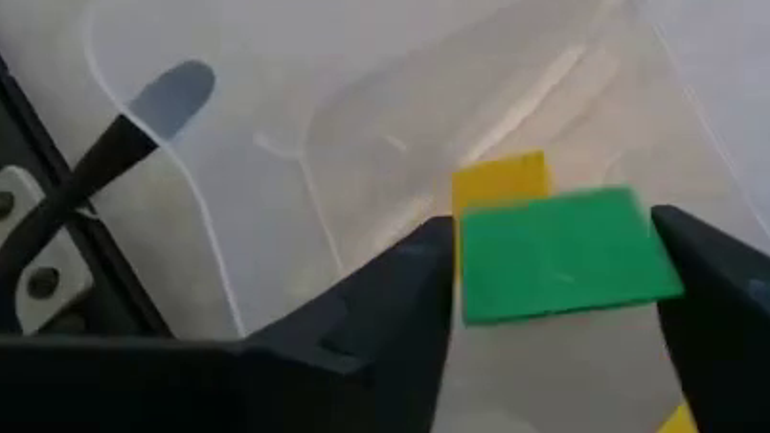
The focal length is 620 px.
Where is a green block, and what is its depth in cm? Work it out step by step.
Pixel: (564, 253)
Opposite edges: (461, 267), (662, 240)
Size in the image = √((662 - 461)² + (267 - 240)²) = 203 px
True size ≈ 3.0 cm
Distance from the camera = focal length · true size / size in the image = 620 · 3.0 / 203 = 9.2 cm
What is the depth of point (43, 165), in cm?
21.4
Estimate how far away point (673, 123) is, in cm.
18.7
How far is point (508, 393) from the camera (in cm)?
17.8
